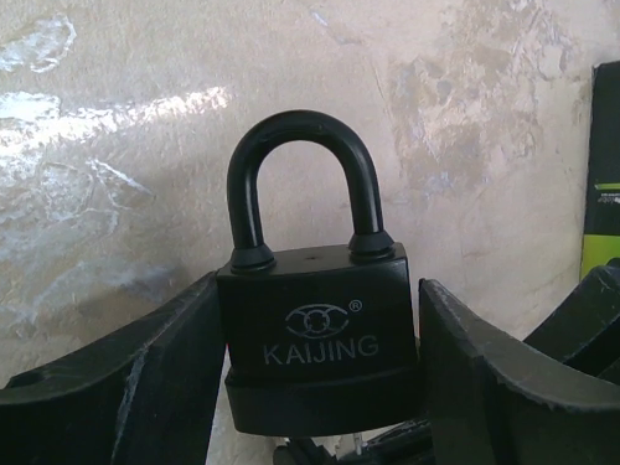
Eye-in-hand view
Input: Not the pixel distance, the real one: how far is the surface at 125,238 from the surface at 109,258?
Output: About 0.9 centimetres
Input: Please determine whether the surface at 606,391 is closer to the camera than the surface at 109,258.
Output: Yes
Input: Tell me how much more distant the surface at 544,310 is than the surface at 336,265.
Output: About 21.1 centimetres
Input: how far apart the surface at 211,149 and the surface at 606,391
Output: About 16.4 centimetres
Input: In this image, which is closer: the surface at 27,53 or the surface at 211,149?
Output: The surface at 27,53
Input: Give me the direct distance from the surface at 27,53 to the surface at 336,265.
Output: About 12.4 centimetres
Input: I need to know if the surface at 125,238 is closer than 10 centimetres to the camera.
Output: No
